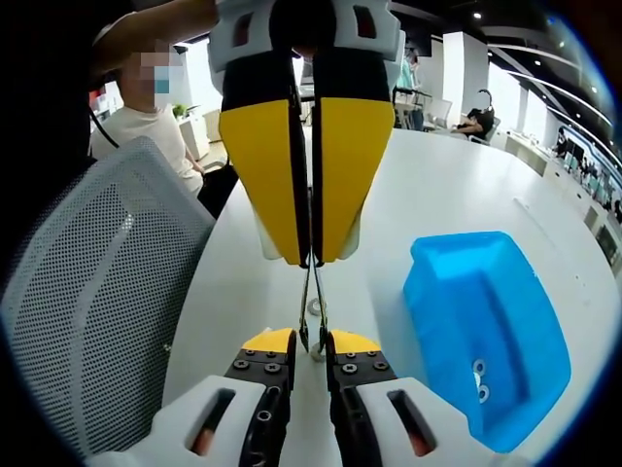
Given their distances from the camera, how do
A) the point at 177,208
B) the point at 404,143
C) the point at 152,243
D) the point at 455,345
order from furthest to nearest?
the point at 404,143 > the point at 177,208 > the point at 152,243 > the point at 455,345

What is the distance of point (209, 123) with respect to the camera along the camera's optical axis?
3.055 metres

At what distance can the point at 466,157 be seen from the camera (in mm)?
440

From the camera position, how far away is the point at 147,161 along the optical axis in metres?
0.168

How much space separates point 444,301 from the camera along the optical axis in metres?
0.097

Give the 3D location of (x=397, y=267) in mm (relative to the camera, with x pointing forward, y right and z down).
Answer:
(183, 80, 28)

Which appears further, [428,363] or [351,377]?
[428,363]

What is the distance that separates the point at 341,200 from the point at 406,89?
6.405 feet

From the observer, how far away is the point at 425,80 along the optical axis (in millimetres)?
2508

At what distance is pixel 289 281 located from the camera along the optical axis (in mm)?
179

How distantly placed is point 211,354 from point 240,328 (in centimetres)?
3.4

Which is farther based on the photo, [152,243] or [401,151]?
[401,151]

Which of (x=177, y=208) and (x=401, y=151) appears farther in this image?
(x=401, y=151)

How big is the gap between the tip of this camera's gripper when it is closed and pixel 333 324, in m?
0.024

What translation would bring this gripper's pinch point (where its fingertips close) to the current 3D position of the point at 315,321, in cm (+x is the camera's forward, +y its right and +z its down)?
(2.4, -0.3, 0.2)

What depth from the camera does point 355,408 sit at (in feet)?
0.150

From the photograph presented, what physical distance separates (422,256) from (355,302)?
6.7 cm

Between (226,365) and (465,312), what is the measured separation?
20.0 cm

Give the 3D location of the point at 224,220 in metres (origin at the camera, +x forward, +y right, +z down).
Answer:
(0.252, -0.116, -0.023)

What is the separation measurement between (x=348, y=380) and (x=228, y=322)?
0.122 metres

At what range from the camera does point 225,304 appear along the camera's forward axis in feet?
0.531

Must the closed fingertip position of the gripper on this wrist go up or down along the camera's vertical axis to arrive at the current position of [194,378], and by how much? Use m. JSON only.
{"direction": "down", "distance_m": 0.045}

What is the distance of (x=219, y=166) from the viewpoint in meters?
0.866

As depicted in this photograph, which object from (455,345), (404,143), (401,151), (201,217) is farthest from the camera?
(404,143)

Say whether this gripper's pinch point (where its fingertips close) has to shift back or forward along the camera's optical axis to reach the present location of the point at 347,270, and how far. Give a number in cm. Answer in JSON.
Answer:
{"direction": "forward", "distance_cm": 5.9}

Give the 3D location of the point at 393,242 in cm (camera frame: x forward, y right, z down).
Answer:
(20.8, 8.5, 0.5)

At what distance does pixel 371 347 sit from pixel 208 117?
4162 mm
